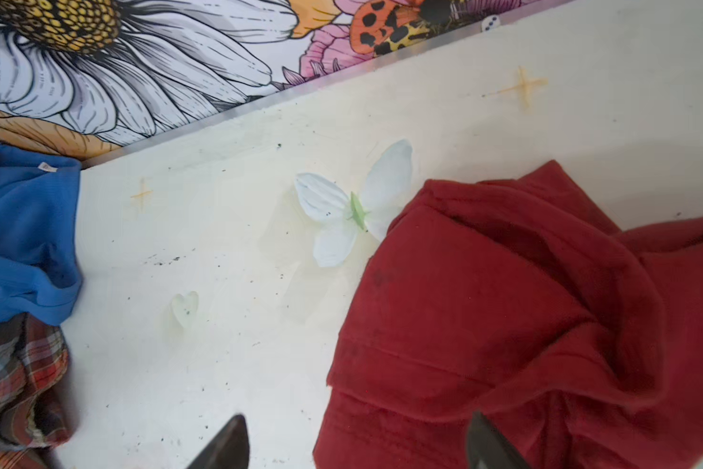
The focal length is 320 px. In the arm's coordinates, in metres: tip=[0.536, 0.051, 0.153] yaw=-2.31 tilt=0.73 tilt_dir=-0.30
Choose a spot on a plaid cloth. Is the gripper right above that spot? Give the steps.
Plaid cloth: at (6, 362)
Going straight down, the gripper lands at: (397, 390)
Gap right in the image ≈ -0.429 m
Gap up in the image ≈ -0.012 m (as if seen from straight overhead; perspective puts the point's pixel above the landing spot)
Image right, in the arm's axes = (cos(yaw), sin(yaw)) = (cos(-2.31), sin(-2.31)) = (-0.674, -0.739)
Image up, in the arm's axes = (-sin(yaw), cos(yaw)) = (0.739, -0.674)
Move = gap right × image right + gap up × image up = -0.429 × (-0.674, -0.739) + (-0.012) × (0.739, -0.674) = (0.280, 0.325) m
New position = tip + move = (0.536, 0.051) + (0.280, 0.325) = (0.816, 0.376) m
Length of the move = √(0.280² + 0.325²) = 0.429 m
Lined up (within 0.02 m)? 0.429 ≥ 0.02, so no
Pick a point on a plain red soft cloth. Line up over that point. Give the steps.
Plain red soft cloth: at (582, 374)
Going straight down, the gripper lands at: (397, 390)
Gap right in the image ≈ 0.073 m
Gap up in the image ≈ 0.011 m
Image right, in the arm's axes = (cos(yaw), sin(yaw)) = (cos(-2.31), sin(-2.31)) = (-0.674, -0.739)
Image up, in the arm's axes = (-sin(yaw), cos(yaw)) = (0.739, -0.674)
Move = gap right × image right + gap up × image up = 0.073 × (-0.674, -0.739) + 0.011 × (0.739, -0.674) = (-0.041, -0.061) m
New position = tip + move = (0.536, 0.051) + (-0.041, -0.061) = (0.495, -0.010) m
Length of the move = √((-0.041)² + (-0.061)²) = 0.073 m
Lined up before the move (within 0.02 m)? 0.073 ≥ 0.02, so no
